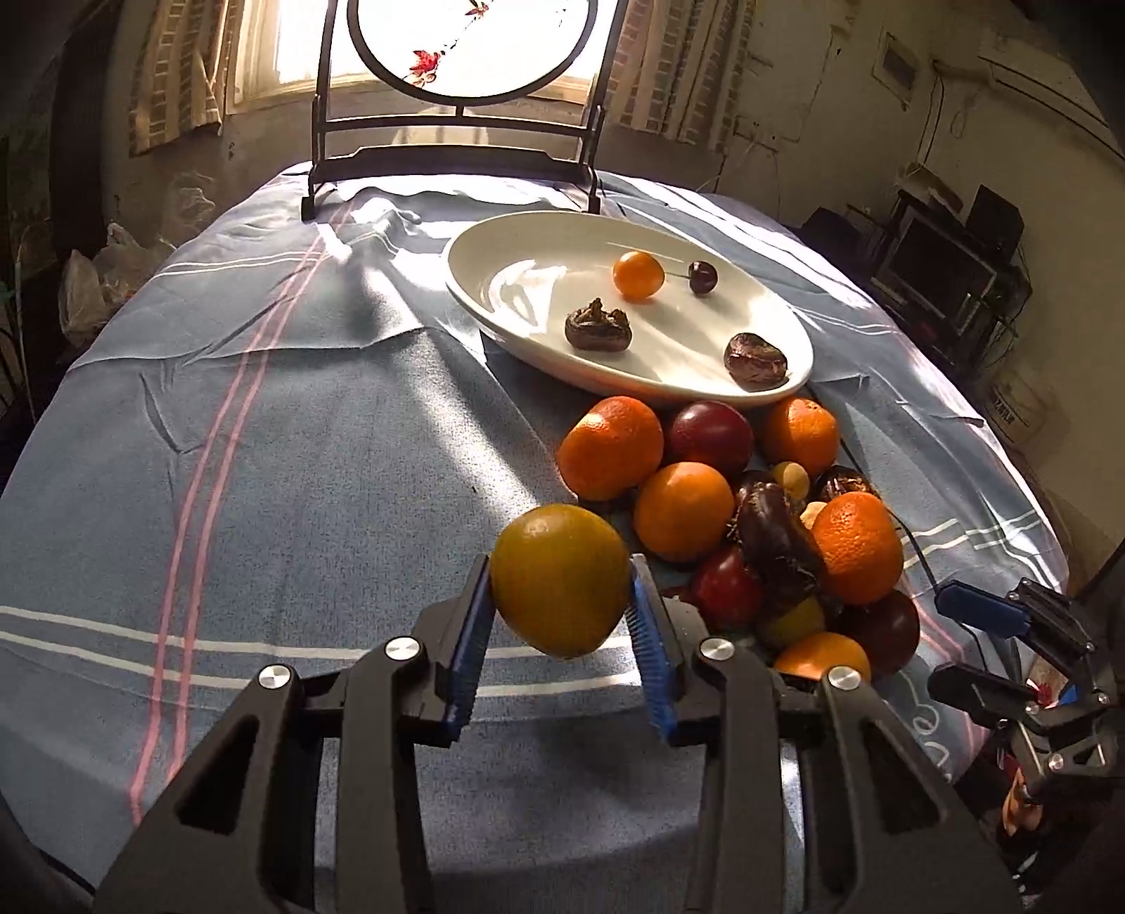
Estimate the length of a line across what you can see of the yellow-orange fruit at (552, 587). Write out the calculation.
Physical size ≈ 3.7 cm
Opposite edges: (520, 636), (600, 516)
Apparent size = sqrt((600 - 520)^2 + (636 - 516)^2) = 144 px
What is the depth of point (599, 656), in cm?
13.3
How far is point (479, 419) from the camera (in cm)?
19.2
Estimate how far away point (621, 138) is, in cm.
92.8
